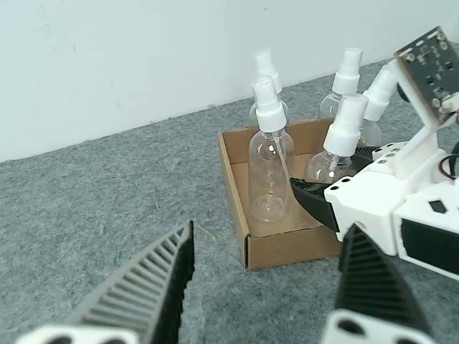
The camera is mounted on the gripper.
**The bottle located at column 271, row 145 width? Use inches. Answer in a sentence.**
The span of the bottle located at column 271, row 145 from edge to edge is 1.6 in.

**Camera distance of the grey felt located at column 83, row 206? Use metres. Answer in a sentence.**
From the viewpoint of this photo, the grey felt located at column 83, row 206 is 0.370 m away.

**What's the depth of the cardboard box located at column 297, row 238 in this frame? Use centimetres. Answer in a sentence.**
Measured from the camera, the cardboard box located at column 297, row 238 is 26.8 cm away.

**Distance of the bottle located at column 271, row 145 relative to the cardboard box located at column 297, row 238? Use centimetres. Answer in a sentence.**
As the crow flies, the cardboard box located at column 297, row 238 to the bottle located at column 271, row 145 is 8.1 cm.

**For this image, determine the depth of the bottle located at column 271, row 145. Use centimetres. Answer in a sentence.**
In this image, the depth of the bottle located at column 271, row 145 is roughly 27.8 cm.

